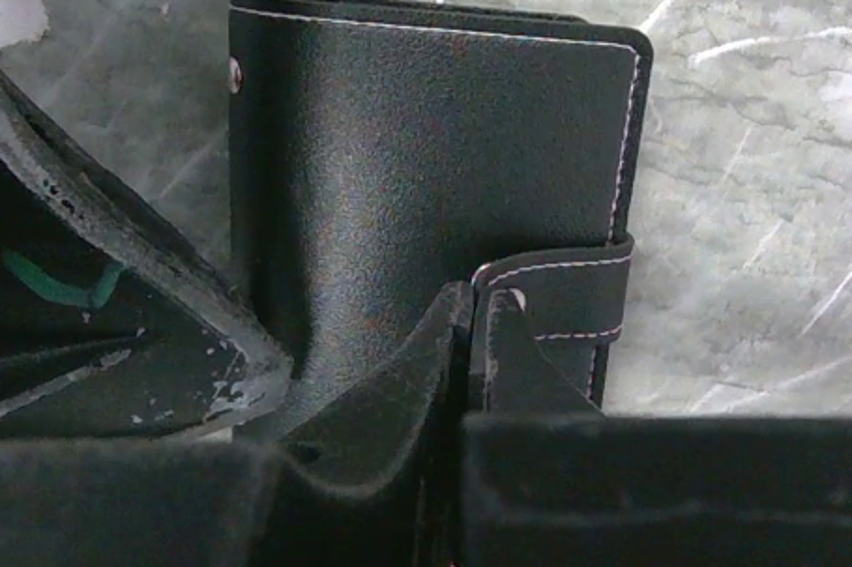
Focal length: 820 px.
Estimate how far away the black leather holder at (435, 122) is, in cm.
16.4
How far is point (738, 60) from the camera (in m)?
0.172
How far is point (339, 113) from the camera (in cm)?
14.8
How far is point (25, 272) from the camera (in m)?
0.106
